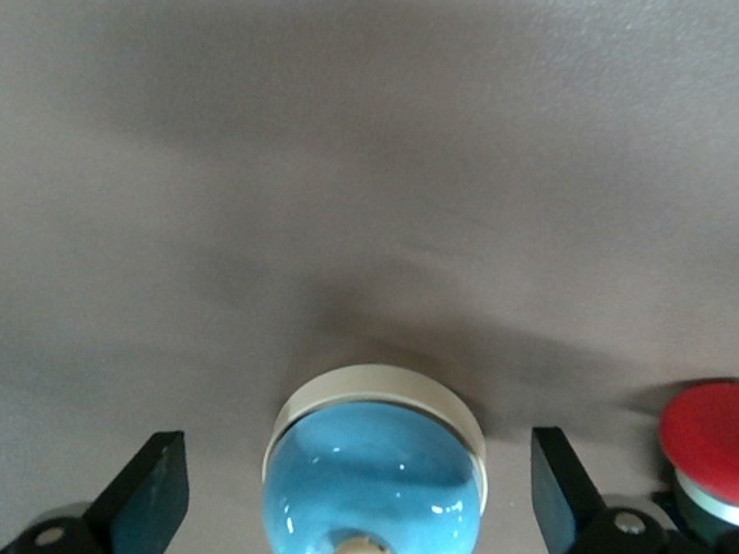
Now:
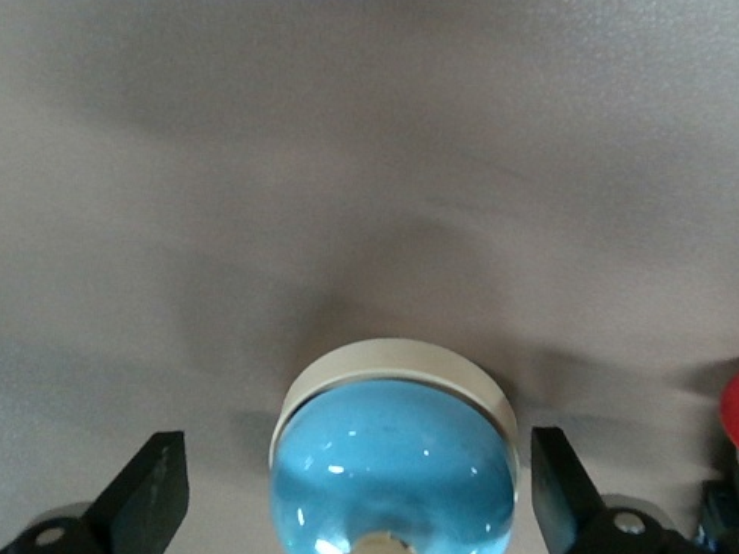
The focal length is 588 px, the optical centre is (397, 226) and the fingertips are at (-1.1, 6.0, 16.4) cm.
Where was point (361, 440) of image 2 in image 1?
[344, 455]
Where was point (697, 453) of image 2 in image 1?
[643, 466]
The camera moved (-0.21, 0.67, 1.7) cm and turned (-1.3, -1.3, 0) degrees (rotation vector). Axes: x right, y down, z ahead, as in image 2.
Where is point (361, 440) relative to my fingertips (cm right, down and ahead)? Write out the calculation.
Match in image 1: (344, 455)
Lens distortion: small
Corrected for the turn = (344, 455) rotated by (1.3, 1.3, 0) degrees = (358, 439)
Disparity in x = 358 − 361 = -3 px, too small to triangulate
Depth by eye ≈ 12.0 cm
Right of the camera = (x − centre x) × depth / focal length = (361 − 397) × 12.0 / 588 = -0.7 cm
Down from the camera = (y − centre y) × depth / focal length = (440 − 226) × 12.0 / 588 = 4.4 cm
From the fingertips = (right, down, depth) − fingertips = (-0.7, 4.4, 12.0) − (-1.1, 6.0, 16.4) = (0.4, -1.6, -4.4) cm
Between the fingers? no
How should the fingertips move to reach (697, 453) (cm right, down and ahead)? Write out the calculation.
Match in image 1: (643, 466)
Lens distortion: small
Corrected for the turn = (643, 466) rotated by (1.3, 1.3, 0) degrees = (657, 453)
Disparity in x = 657 − 697 = -40 px
Pixels from centre = 657 − 397 = 260 px
Depth = (focal length × move right − pixels from centre × move ahead) / disparity = (588 × (-0.21) − 260 × 1.7) / (-40) = (-123.48 − 442) / (-40) = -565.48 / (-40) = 14.1 cm
Right of the camera = (x − centre x) × depth / focal length = (697 − 397) × 14.1 / 588 = 7.2 cm
Down from the camera = (y − centre y) × depth / focal length = (453 − 226) × 14.1 / 588 = 5.4 cm
From the fingertips = (right, down, depth) − fingertips = (7.2, 5.4, 14.1) − (-1.1, 6.0, 16.4) = (8.3, -0.6, -2.3) cm
Between the fingers? no
